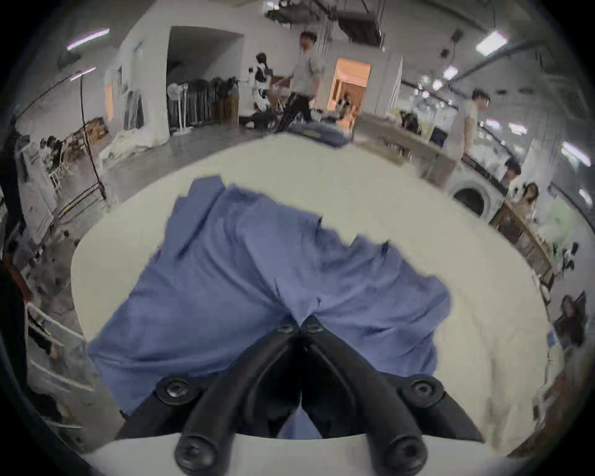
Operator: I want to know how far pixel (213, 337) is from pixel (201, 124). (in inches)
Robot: 179.3 inches
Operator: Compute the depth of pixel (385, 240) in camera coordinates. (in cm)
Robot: 29.7 centimeters
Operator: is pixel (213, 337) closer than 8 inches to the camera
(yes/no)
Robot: yes
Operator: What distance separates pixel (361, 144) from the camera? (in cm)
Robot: 150.5 centimeters
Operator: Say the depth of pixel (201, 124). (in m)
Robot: 3.106 meters
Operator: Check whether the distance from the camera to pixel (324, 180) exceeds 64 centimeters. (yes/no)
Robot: no
